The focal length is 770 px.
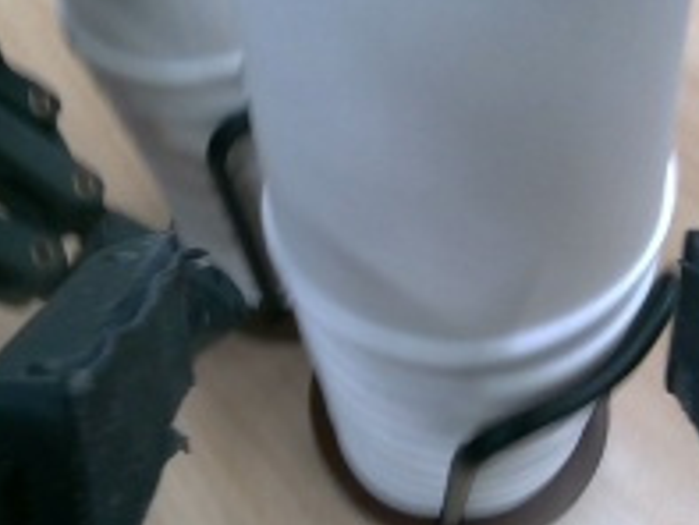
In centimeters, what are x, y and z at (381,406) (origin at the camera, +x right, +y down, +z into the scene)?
(0.8, 3.4, 18.3)

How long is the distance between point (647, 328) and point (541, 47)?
0.279 ft

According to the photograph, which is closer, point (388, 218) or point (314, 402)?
point (388, 218)

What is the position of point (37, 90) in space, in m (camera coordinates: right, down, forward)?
(-0.074, -0.041, 0.184)

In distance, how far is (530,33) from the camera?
0.10 meters

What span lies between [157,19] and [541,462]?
16.1 cm

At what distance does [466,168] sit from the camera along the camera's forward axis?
11.7cm

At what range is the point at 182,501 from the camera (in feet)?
0.93

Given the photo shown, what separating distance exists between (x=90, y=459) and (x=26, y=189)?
125mm

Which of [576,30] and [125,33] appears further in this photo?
[125,33]

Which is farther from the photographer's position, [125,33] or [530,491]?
[530,491]

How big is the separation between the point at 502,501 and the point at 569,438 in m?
0.03

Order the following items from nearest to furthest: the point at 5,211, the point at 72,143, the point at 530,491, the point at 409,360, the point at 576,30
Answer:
the point at 576,30 → the point at 409,360 → the point at 5,211 → the point at 530,491 → the point at 72,143

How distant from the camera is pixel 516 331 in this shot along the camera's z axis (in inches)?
5.78

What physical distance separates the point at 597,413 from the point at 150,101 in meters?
0.18

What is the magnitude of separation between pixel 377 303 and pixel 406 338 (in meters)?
0.01

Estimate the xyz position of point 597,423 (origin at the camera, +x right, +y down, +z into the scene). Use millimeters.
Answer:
(86, 55, 264)

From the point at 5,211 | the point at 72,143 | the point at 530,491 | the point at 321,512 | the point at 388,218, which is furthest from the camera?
the point at 72,143

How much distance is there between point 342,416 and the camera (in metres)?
0.23

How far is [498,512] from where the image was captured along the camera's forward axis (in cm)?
25.4

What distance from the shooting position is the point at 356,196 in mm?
128

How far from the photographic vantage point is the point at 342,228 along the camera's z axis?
0.445ft

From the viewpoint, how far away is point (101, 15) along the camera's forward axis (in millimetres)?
190
